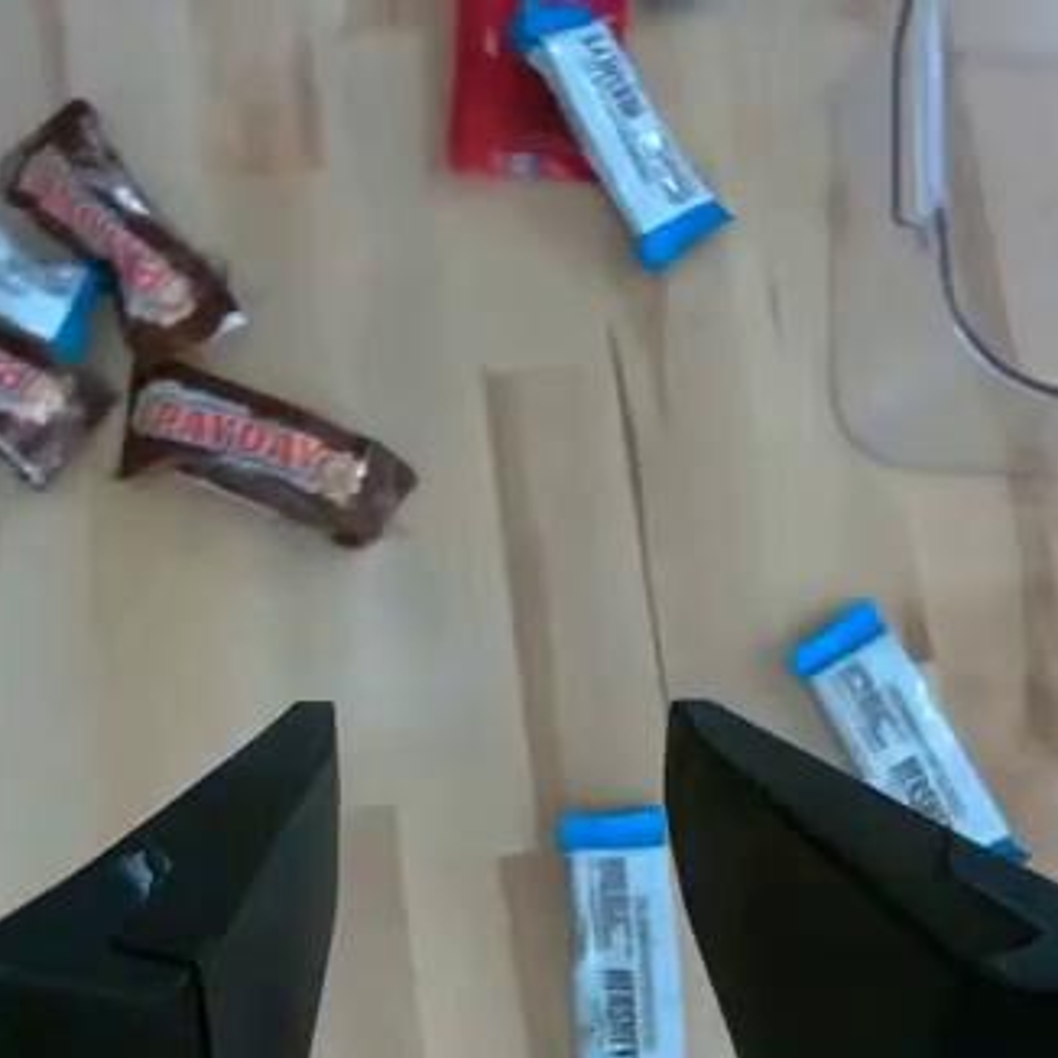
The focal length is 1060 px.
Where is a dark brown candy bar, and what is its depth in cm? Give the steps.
Location: (215, 433)
Endpoints: (130, 412), (402, 498)
Apparent size = √((402 − 130)² + (498 − 412)²) = 285 px
True size ≈ 9.0 cm
Distance = focal length × true size / apparent size = 1060 × 9.0 / 285 = 33.5 cm
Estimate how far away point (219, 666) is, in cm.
34.1
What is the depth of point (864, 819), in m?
0.08
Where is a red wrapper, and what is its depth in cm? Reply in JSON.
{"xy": [511, 134], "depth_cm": 35.5}
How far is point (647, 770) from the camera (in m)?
0.33
